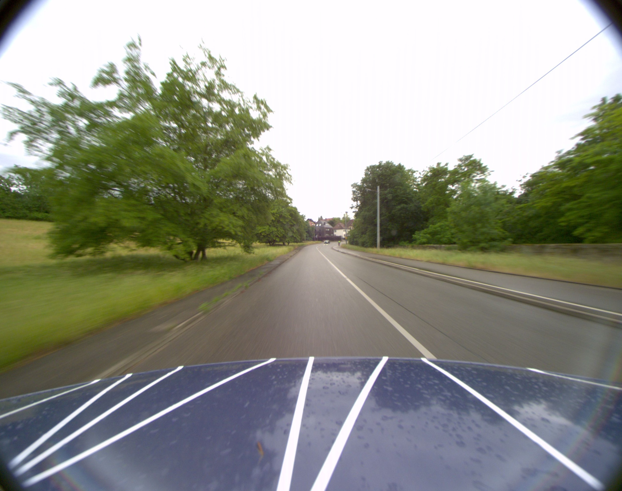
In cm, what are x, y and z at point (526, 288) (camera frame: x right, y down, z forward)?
(682, 129, 695)

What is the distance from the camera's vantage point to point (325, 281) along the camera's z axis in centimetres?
983

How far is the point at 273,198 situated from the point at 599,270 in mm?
15985

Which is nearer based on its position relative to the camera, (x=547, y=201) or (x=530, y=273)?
(x=530, y=273)

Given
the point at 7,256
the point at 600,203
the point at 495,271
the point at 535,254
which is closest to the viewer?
the point at 495,271

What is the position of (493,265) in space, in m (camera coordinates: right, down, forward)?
(8.82, 0.85, 10.65)

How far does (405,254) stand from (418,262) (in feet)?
17.5

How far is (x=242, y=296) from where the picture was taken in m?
7.24

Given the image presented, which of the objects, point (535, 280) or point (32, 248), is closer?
point (535, 280)

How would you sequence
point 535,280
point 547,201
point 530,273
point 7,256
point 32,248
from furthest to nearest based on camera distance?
point 32,248 → point 7,256 → point 547,201 → point 530,273 → point 535,280

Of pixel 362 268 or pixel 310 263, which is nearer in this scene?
pixel 362 268

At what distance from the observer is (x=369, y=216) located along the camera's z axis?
1327 inches

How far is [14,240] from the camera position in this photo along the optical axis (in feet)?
100

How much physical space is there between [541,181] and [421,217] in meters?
13.4

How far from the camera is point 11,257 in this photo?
2179 cm

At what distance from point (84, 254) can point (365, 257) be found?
21.0 metres

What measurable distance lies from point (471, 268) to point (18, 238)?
56.4 metres

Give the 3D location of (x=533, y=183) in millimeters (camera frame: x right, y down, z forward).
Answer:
(22272, -6505, 22008)

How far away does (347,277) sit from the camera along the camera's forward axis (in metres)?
10.5

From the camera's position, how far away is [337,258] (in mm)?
22971

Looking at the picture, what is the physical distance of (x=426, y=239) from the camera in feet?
84.6

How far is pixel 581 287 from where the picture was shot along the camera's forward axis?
6685 mm

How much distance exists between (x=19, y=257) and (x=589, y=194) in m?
50.3
